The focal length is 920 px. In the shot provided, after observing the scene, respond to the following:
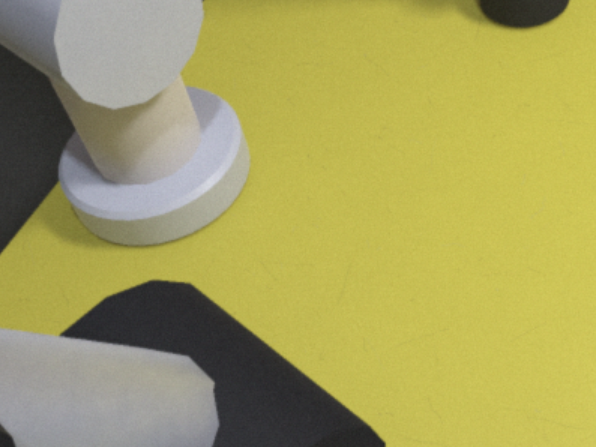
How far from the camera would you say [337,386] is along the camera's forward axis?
546 mm

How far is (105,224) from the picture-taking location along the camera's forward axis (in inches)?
25.03

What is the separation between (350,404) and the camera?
536 mm

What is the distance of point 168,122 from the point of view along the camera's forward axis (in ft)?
2.01

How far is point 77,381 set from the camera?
0.940ft

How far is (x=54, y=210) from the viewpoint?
0.69 m
